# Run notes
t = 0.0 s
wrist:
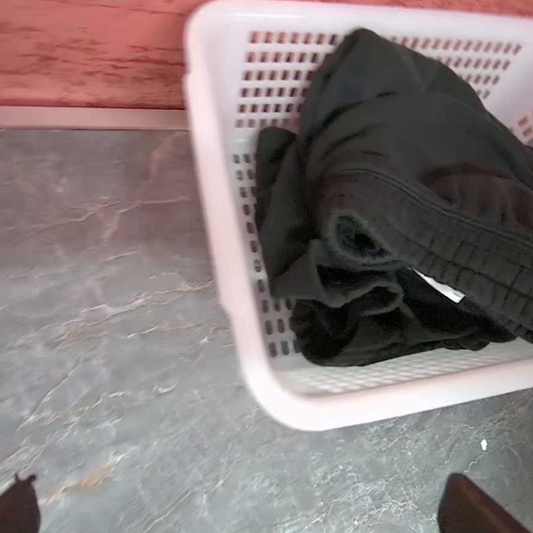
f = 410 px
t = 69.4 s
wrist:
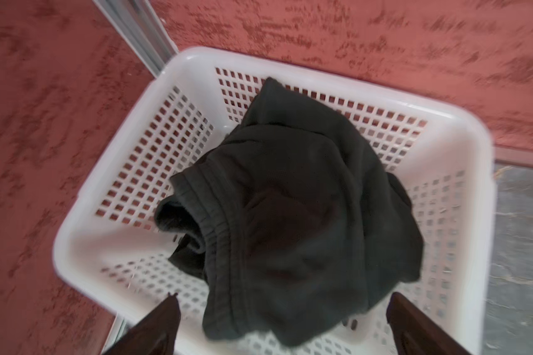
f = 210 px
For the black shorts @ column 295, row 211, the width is 242 millimeters.
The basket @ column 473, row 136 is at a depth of 189 millimeters.
